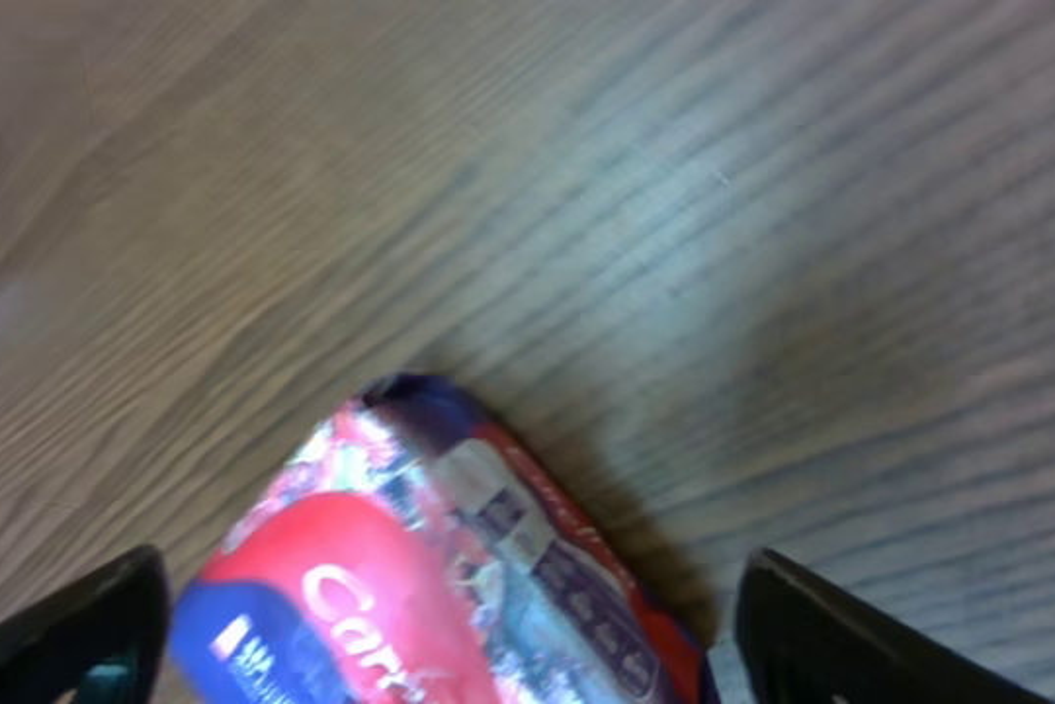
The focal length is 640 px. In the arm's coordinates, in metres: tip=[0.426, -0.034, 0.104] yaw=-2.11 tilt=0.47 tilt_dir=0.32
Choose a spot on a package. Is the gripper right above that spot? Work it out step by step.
Package: pixel (413, 579)
Spot straight below the gripper: (579, 420)
Gap right in the picture ≈ -0.030 m
Gap up in the picture ≈ -0.030 m
Picture right, in the arm's axes = (cos(yaw), sin(yaw)) = (cos(-2.11), sin(-2.11)) = (-0.513, -0.858)
Picture up, in the arm's axes = (-sin(yaw), cos(yaw)) = (0.858, -0.513)
Move = gap right × picture right + gap up × picture up = -0.030 × (-0.513, -0.858) + (-0.030) × (0.858, -0.513) = (-0.010, 0.041) m
New position = tip + move = (0.426, -0.034) + (-0.010, 0.041) = (0.416, 0.007) m
Length of the move = √((-0.010)² + 0.041²) = 0.042 m
Lined up (within 0.02 m)? 0.042 ≥ 0.02, so no
